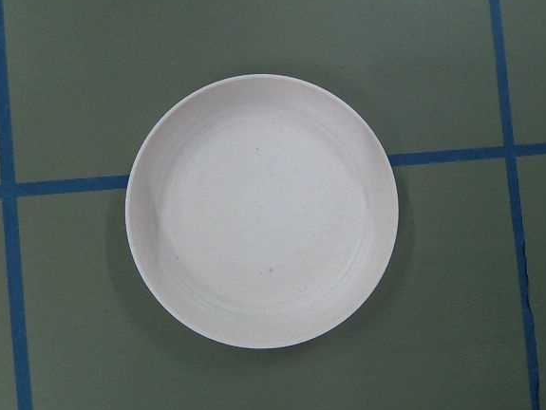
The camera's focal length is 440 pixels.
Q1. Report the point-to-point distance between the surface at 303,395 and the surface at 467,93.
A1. 28.8 cm

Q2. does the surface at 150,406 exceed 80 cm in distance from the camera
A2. no

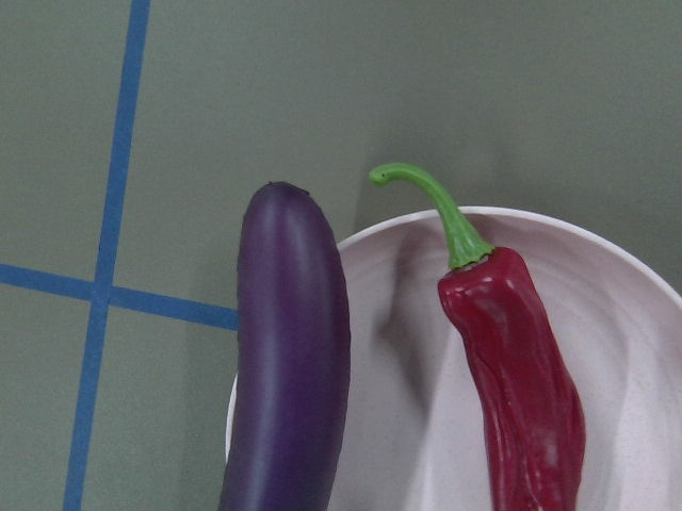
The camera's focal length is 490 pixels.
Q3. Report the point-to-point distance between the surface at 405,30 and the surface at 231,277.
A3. 14.1 cm

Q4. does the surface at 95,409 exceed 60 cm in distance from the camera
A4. no

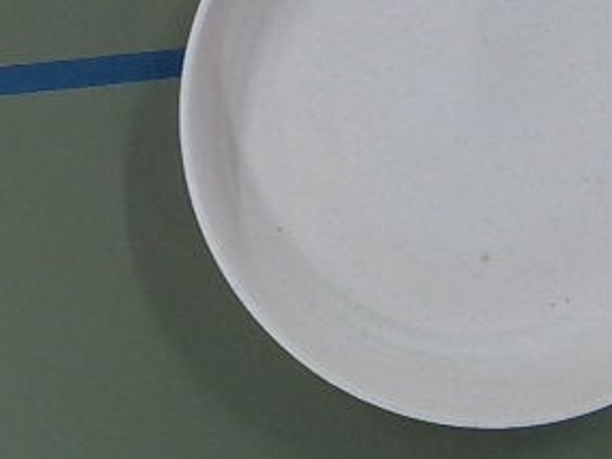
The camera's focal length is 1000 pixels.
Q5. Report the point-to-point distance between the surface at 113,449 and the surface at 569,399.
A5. 15.5 cm

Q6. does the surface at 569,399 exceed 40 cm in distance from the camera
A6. no

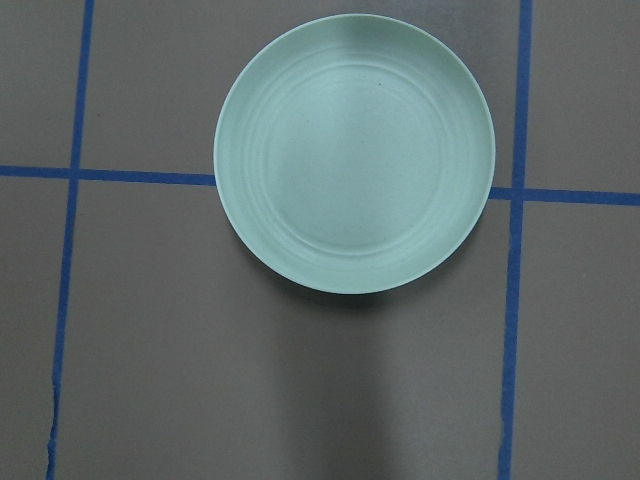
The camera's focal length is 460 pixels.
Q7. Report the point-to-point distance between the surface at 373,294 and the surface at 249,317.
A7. 11.3 cm

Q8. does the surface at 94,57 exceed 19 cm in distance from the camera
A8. yes

